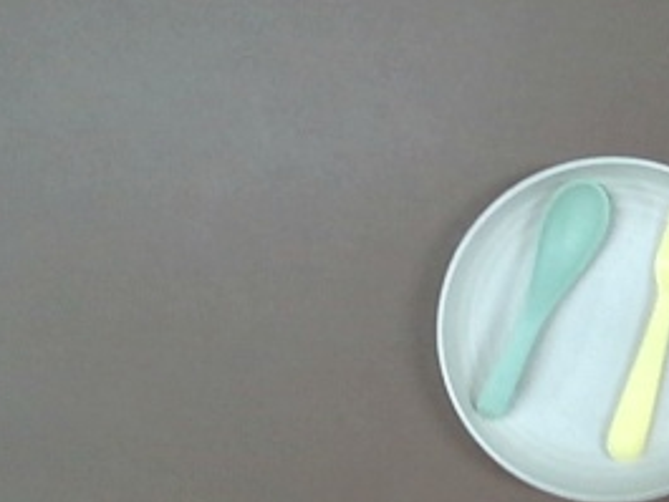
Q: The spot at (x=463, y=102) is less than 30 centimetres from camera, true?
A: No.
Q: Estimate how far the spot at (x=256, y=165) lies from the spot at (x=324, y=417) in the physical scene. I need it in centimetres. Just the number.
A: 15.5
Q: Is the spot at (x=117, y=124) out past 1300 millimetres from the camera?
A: No.
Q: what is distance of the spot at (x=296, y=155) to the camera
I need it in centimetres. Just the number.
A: 59.6
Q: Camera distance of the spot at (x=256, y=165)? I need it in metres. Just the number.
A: 0.601
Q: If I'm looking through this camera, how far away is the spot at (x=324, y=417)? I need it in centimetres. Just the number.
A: 60.0
